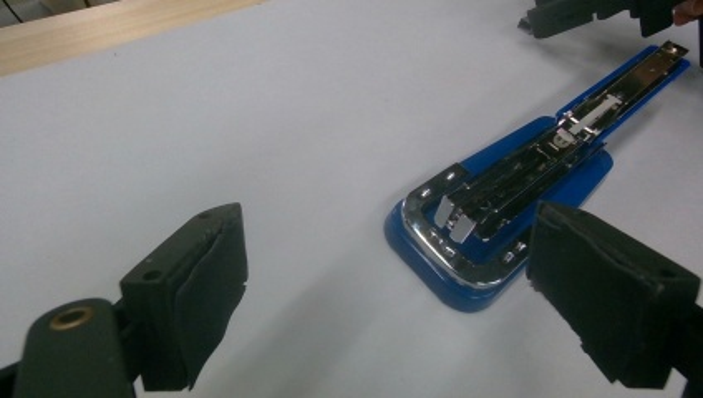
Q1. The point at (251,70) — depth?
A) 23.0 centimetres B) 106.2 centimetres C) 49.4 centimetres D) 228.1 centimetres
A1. A

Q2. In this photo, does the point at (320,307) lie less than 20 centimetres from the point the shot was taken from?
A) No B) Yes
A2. B

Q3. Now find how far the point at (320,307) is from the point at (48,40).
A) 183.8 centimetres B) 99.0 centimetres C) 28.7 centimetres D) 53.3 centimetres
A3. C

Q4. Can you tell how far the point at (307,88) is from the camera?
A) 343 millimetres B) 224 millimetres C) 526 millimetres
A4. B

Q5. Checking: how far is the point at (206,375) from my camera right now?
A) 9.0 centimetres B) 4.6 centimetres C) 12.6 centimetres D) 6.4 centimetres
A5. C

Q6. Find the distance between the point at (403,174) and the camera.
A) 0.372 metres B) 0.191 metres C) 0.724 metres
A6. B

